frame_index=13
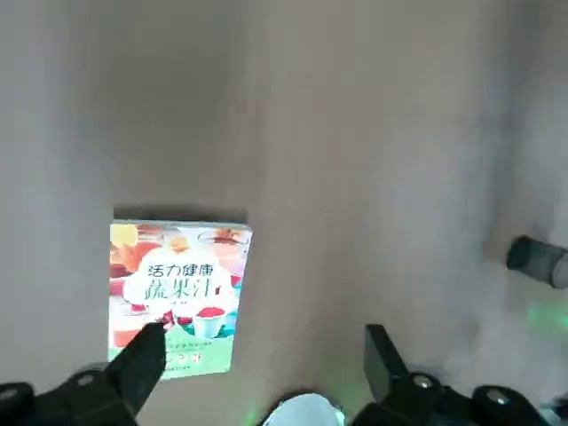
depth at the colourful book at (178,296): 46.0 centimeters
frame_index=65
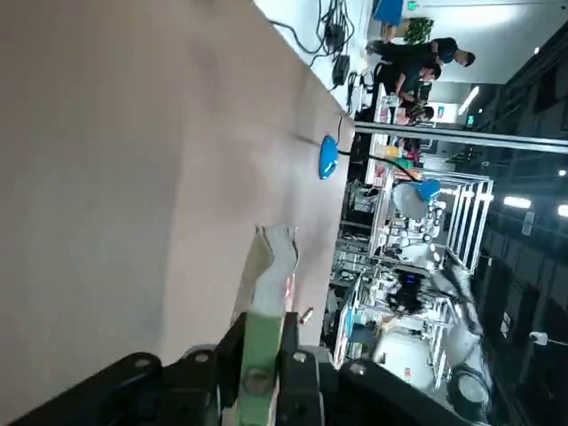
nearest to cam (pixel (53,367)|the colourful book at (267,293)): the colourful book at (267,293)
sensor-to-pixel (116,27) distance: 29.4 centimeters
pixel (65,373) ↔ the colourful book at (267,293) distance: 27.6 centimeters
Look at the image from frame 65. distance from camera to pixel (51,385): 29.2 centimeters
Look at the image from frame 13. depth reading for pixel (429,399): 8.8 centimeters
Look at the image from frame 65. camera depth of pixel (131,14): 30.6 centimeters
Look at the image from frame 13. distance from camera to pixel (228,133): 45.1 centimeters
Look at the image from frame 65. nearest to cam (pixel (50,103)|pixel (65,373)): pixel (50,103)
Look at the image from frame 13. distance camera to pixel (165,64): 40.2 centimeters
